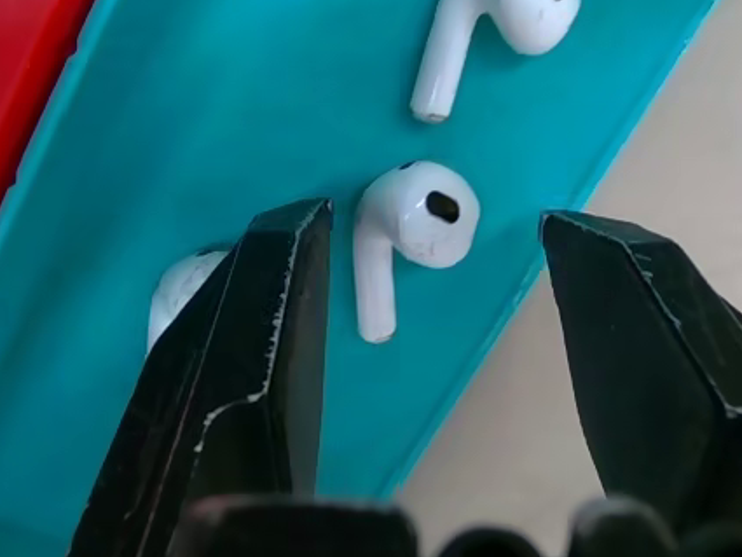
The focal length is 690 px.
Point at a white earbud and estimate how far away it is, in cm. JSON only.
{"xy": [421, 212], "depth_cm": 10.5}
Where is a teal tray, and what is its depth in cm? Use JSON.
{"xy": [238, 77], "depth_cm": 10.3}
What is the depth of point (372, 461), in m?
0.129
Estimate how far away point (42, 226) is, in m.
0.088
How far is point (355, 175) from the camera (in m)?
0.112
